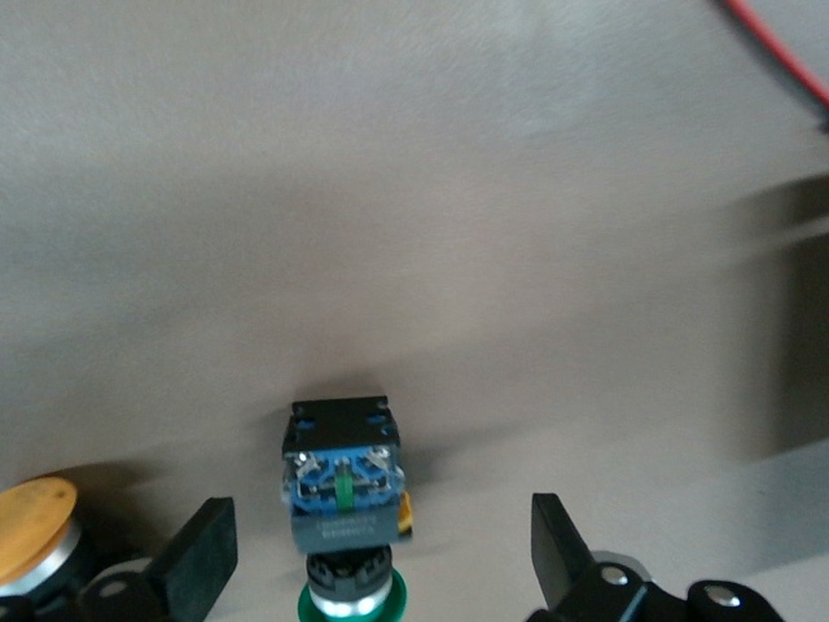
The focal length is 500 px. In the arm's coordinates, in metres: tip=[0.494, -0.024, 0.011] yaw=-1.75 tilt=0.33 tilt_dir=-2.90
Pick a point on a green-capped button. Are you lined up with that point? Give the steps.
Green-capped button: pixel (342, 506)
Spot straight below the gripper: (387, 506)
Gap right in the picture: about -0.014 m
Gap up in the picture: about 0.007 m
Picture right, in the arm's axes = (cos(yaw), sin(yaw)) = (cos(-1.75), sin(-1.75)) = (-0.178, -0.984)
Picture up, in the arm's axes = (-sin(yaw), cos(yaw)) = (0.984, -0.178)
Move = gap right * picture right + gap up * picture up = -0.014 * (-0.178, -0.984) + 0.007 * (0.984, -0.178) = (0.009, 0.013) m
Target = tip + move = (0.494, -0.024) + (0.009, 0.013) = (0.503, -0.011) m
Length of the move = sqrt(0.009^2 + 0.013^2) = 0.016 m
Lined up (within 0.02 m)? 0.016 < 0.02, so yes
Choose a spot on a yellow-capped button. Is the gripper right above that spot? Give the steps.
Yellow-capped button: pixel (36, 529)
Spot straight below the gripper: (387, 506)
Gap right in the picture: about -0.102 m
Gap up in the picture: about 0.010 m, after correcting for the viewing angle (in raw pixels, the point is below the landing spot)
Picture right, in the arm's axes = (cos(yaw), sin(yaw)) = (cos(-1.75), sin(-1.75)) = (-0.178, -0.984)
Picture up, in the arm's axes = (-sin(yaw), cos(yaw)) = (0.984, -0.178)
Move = gap right * picture right + gap up * picture up = -0.102 * (-0.178, -0.984) + 0.010 * (0.984, -0.178) = (0.028, 0.099) m
Target = tip + move = (0.494, -0.024) + (0.028, 0.099) = (0.522, 0.075) m
Length of the move = sqrt(0.028^2 + 0.099^2) = 0.103 m
Lined up (within 0.02 m)? 0.103 >= 0.02, so no
